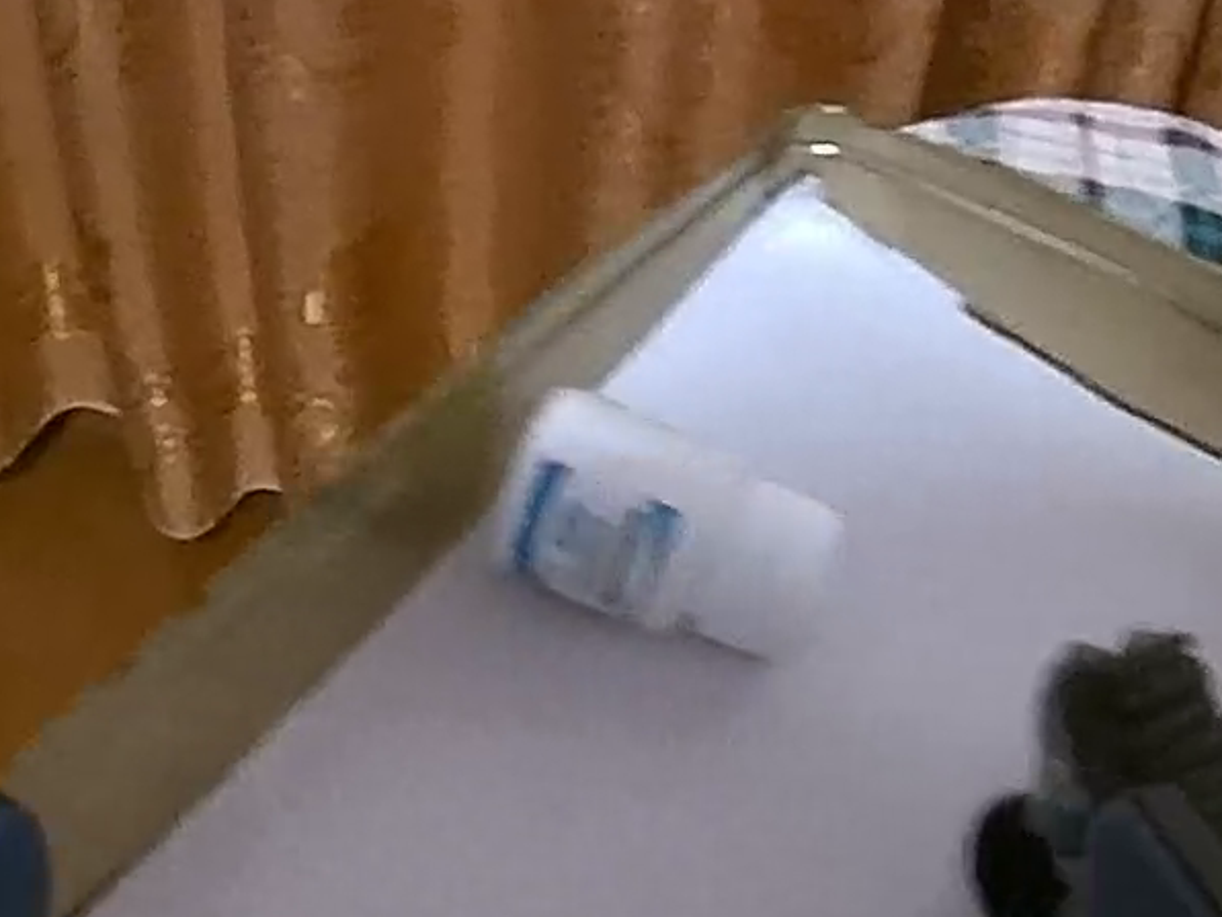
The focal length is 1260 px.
Q: Would a 2 centimeters slot accommodate the white bottle at 624,515 widthwise? Return a boolean.
A: false
Q: depth of the white bottle at 624,515
Tell me briefly.
A: Approximately 21.7 centimeters.
Q: I need the length of the white bottle at 624,515. Tell me briefly.
A: It's 6.1 centimeters long.
